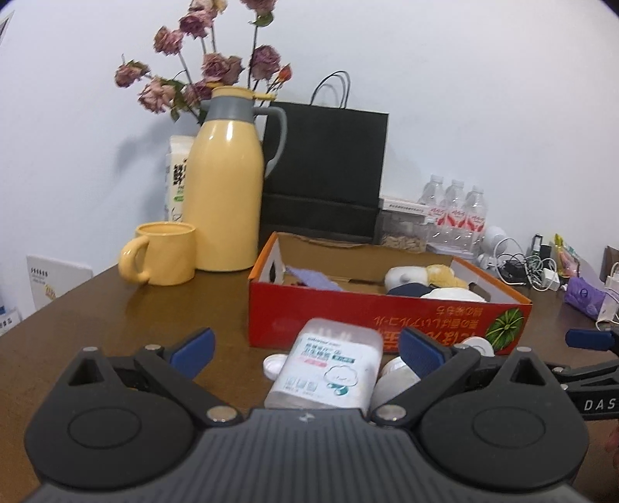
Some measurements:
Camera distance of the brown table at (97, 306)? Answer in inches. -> 11.2
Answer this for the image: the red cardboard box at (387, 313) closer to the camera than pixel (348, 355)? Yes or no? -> no
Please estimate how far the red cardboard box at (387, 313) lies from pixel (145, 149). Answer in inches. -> 28.5
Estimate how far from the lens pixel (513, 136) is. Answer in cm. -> 61.3
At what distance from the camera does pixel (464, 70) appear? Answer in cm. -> 57.2
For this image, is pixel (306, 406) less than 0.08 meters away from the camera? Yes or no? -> no
